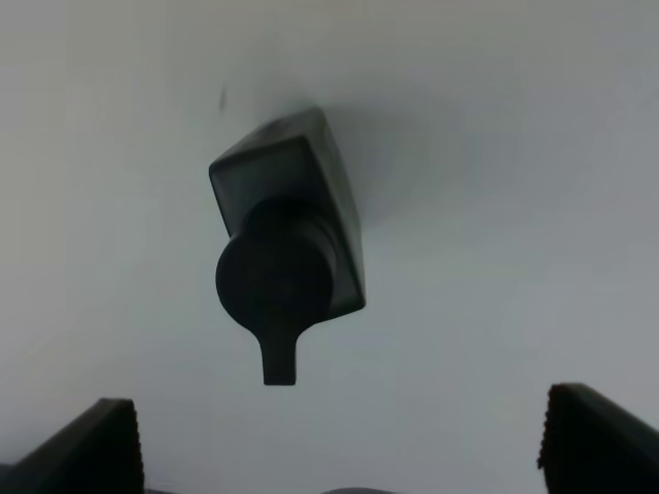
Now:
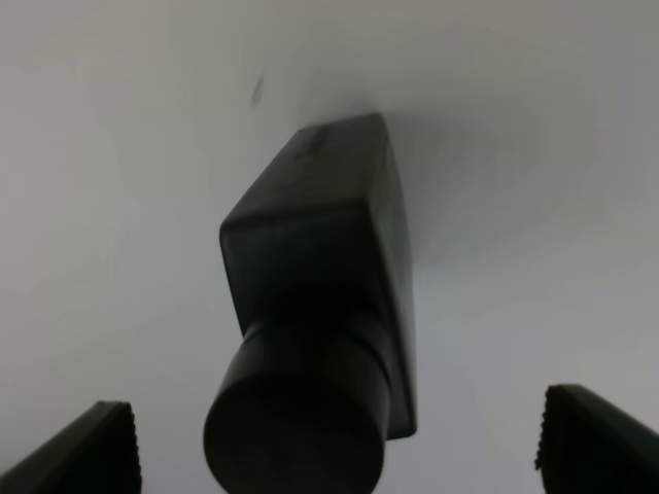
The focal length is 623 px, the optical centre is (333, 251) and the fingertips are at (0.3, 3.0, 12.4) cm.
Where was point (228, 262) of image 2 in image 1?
[218, 193]
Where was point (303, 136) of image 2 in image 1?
[261, 126]
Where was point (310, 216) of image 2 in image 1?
[270, 152]
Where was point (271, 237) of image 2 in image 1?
[245, 171]
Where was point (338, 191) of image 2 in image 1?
[287, 136]
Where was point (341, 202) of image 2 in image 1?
[290, 139]
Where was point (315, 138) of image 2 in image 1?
[270, 125]
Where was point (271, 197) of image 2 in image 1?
[241, 147]
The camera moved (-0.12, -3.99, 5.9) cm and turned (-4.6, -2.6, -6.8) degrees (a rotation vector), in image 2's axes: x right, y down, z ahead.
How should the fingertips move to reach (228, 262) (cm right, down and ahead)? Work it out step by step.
Match in image 1: (218, 193)
Lens distortion: small
Corrected for the turn = (218, 193) rotated by (4.6, 2.6, 6.8) degrees = (256, 131)
Parallax in y = 131 - 262 = -131 px
Pixels from centre = 131 - 251 = -120 px
Depth = (focal length · move down - pixels from centre · move ahead) / parallax = (623 · (-3.99) - (-120) · 5.9) / (-131) = (-2485.77 - (-708)) / (-131) = -1777.77 / (-131) = 13.6 cm
Right of the camera = (x - centre x) · depth / focal length = (228 - 333) · 13.6 / 623 = -2.3 cm
Down from the camera = (y - centre y) · depth / focal length = (262 - 251) · 13.6 / 623 = 0.2 cm
From the fingertips = (right, down, depth) - fingertips = (-2.3, 0.2, 13.6) - (0.3, 3.0, 12.4) = (-2.6, -2.8, 1.2) cm
Between the fingers? no
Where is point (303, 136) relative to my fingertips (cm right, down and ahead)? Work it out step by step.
Match in image 1: (261, 126)
Lens distortion: small
Corrected for the turn = (261, 126) rotated by (4.6, 2.6, 6.8) degrees = (307, 68)
Parallax in y = 68 - 136 = -68 px
Pixels from centre = 68 - 251 = -183 px
Depth = (focal length · move down - pixels from centre · move ahead) / parallax = (623 · (-3.99) - (-183) · 5.9) / (-68) = (-2485.77 - (-1079.7)) / (-68) = -1406.07 / (-68) = 20.7 cm
Right of the camera = (x - centre x) · depth / focal length = (303 - 333) · 20.7 / 623 = -1.0 cm
Down from the camera = (y - centre y) · depth / focal length = (136 - 251) · 20.7 / 623 = -3.8 cm
From the fingertips = (right, down, depth) - fingertips = (-1.0, -3.8, 20.7) - (0.3, 3.0, 12.4) = (-1.3, -6.8, 8.3) cm
Between the fingers? no
